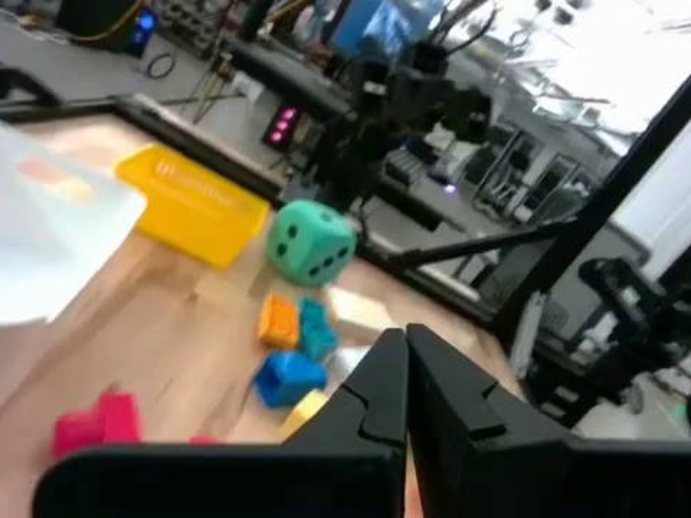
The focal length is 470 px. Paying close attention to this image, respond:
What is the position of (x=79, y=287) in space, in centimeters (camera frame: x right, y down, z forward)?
(-16.2, 1.7, 28.8)

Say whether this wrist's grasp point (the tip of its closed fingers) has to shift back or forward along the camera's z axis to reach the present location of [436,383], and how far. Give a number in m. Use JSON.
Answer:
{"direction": "back", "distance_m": 0.034}

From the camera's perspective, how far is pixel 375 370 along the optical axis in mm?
81

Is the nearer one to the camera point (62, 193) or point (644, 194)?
point (62, 193)

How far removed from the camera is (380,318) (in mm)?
581

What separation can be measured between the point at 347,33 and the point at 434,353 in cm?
112.8

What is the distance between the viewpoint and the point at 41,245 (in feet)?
1.227

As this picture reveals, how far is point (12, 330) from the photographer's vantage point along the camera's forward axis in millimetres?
213

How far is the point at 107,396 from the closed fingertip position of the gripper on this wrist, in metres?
0.222

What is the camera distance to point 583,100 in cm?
404.0

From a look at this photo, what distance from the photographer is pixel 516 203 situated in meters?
4.038

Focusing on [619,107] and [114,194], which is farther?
[619,107]

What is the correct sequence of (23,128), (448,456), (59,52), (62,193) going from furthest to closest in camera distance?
(59,52), (23,128), (62,193), (448,456)

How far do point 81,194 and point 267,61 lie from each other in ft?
3.163

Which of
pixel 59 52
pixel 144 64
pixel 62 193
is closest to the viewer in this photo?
pixel 62 193

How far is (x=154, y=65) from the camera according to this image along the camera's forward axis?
16.217ft

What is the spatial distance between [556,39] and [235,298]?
14.729 feet

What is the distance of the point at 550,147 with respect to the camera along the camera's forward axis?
404.9 centimetres

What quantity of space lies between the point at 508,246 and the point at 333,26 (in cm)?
65.7

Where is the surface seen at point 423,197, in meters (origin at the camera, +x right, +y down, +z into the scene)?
(0.206, -0.159, 1.220)

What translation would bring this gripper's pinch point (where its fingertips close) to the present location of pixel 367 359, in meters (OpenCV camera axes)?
(-0.009, -0.002, -0.022)

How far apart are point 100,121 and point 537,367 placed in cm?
79.4

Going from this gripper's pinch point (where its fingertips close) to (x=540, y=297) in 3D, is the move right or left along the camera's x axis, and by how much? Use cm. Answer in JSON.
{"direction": "right", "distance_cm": 32.3}

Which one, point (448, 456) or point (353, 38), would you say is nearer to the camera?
point (448, 456)

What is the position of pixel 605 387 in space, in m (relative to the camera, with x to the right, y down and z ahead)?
(0.449, 0.223, 0.786)

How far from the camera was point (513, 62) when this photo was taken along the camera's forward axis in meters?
4.173

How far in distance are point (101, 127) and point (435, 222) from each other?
78.6 cm
